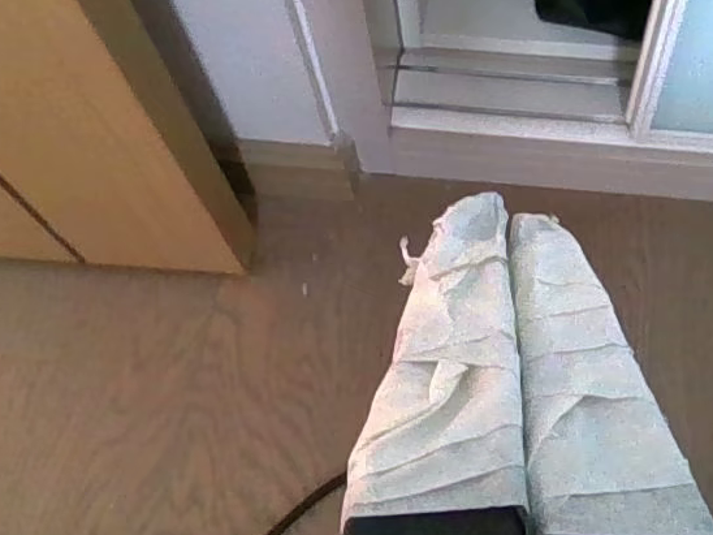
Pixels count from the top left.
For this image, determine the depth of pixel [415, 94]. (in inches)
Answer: It's 30.8 in away.
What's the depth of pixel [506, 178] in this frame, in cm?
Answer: I'd estimate 80.6 cm.
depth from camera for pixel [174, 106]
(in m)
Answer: Roughly 0.591 m.
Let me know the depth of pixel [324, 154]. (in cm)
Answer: About 77.4 cm from the camera.
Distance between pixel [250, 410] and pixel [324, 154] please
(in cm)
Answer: It's about 23.9 cm.
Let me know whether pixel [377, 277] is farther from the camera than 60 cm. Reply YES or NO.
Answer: YES
